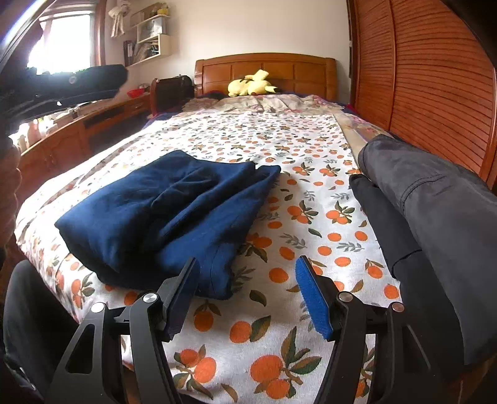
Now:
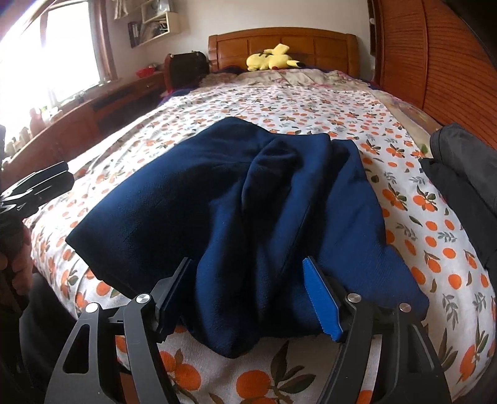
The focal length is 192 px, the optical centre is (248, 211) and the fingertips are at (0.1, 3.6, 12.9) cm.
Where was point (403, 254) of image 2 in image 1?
[269, 257]
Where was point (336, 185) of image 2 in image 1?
[225, 202]
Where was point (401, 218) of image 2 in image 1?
[295, 229]
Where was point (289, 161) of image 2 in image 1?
[203, 185]
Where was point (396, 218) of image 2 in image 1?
[287, 230]
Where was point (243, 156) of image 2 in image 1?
[168, 182]
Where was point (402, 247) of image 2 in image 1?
[273, 252]
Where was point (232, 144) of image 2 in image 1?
[165, 172]
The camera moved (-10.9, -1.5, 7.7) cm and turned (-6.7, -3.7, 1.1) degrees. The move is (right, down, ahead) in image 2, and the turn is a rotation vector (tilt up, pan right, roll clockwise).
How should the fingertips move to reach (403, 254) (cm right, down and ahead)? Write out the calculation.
Same point in image 1: (269, 257)
Lens distortion: too large to triangulate
Depth by eye ≈ 13.4 cm
Right of the camera ≈ 14.6 cm
Down from the camera ≈ 4.1 cm
Offset = (right, down, depth) − fingertips = (14.6, 4.1, 13.4) − (0.1, 3.6, 12.9) = (14.5, 0.5, 0.5) cm
Between the fingers? no
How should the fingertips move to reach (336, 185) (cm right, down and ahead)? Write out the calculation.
Same point in image 1: (225, 202)
Lens distortion: too large to triangulate
Depth by eye ≈ 18.6 cm
Right of the camera ≈ 9.3 cm
Down from the camera ≈ -2.7 cm
Offset = (right, down, depth) − fingertips = (9.3, -2.7, 18.6) − (0.1, 3.6, 12.9) = (9.2, -6.3, 5.7) cm
Between the fingers? no
